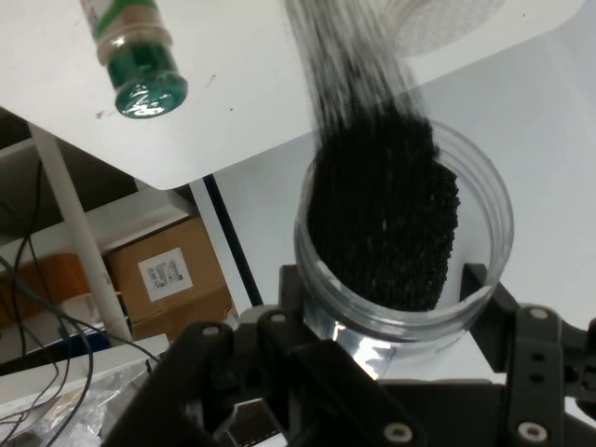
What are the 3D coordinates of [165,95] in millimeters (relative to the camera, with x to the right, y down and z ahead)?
(-65, -63, 277)

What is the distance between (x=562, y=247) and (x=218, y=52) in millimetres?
722

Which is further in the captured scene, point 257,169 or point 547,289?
point 257,169

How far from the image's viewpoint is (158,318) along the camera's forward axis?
1.24 metres

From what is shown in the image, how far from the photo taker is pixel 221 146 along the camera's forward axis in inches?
26.82

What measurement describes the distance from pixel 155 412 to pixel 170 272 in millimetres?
1163

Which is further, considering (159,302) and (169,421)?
(159,302)

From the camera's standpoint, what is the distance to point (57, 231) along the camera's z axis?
1.13 meters

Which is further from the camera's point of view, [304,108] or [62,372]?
[62,372]

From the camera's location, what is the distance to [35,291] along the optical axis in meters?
1.12

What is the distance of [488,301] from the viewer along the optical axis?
16.5 cm

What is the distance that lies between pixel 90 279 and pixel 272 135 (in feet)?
1.72

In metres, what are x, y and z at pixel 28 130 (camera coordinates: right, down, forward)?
(-0.680, -0.232, 1.430)

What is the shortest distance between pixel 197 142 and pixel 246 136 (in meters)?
0.07

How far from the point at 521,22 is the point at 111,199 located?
1023 millimetres

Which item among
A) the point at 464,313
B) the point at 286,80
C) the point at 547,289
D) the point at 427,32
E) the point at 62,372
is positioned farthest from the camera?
the point at 547,289

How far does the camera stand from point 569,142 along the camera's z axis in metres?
0.96

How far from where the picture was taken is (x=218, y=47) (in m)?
0.46

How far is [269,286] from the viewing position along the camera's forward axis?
1.04 m

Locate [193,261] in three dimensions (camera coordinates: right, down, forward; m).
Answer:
(-0.231, 0.084, 1.230)

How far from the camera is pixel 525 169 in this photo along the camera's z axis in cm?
96.8

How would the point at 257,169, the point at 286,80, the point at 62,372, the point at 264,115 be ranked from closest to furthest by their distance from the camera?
the point at 286,80, the point at 264,115, the point at 62,372, the point at 257,169

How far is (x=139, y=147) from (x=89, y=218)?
0.64 m
